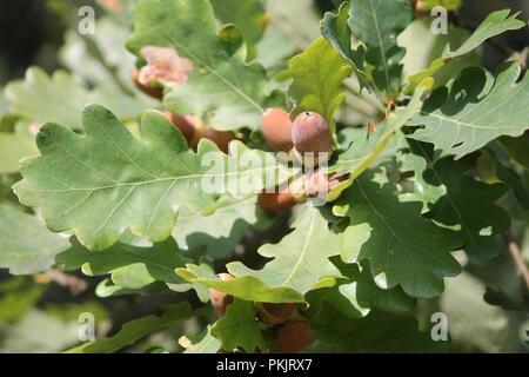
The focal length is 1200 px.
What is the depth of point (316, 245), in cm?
49.2
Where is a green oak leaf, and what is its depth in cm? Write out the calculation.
Pixel: (132, 178)
Edge pixels: (14, 187), (282, 171)
Apparent size = √((282 - 14)² + (187 - 171)²) = 268 px
Actual size ≈ 10.9 cm
Distance = focal length · actual size / apparent size = 1200 · 10.9 / 268 = 48.8 cm
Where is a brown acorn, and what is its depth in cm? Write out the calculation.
Pixel: (283, 196)
Edge pixels: (260, 205), (306, 185)
Apparent size = √((306 - 260)² + (205 - 185)²) = 50 px
Actual size ≈ 2.1 cm
Distance = focal length · actual size / apparent size = 1200 · 2.1 / 50 = 50.4 cm
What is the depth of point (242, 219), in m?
0.533
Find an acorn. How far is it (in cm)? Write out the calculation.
Pixel: (278, 129)
Edge pixels: (272, 107), (283, 151)
Apparent size = √((283 - 272)² + (151 - 107)²) = 45 px
Actual size ≈ 1.9 cm
Distance = focal length · actual size / apparent size = 1200 · 1.9 / 45 = 50.7 cm
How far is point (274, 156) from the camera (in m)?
0.513
